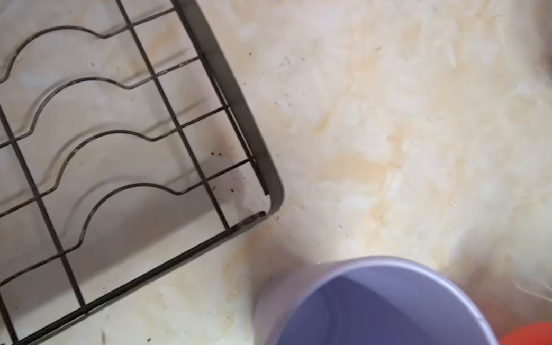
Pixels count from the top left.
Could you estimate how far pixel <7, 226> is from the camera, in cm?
Approx. 20.4 cm
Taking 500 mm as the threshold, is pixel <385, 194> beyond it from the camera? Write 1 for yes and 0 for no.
0
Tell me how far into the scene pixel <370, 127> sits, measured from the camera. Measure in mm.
Approx. 266 mm
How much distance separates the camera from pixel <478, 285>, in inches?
Approx. 10.3 in
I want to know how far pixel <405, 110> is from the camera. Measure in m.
Approx. 0.273 m
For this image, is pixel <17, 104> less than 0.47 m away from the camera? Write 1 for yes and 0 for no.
1
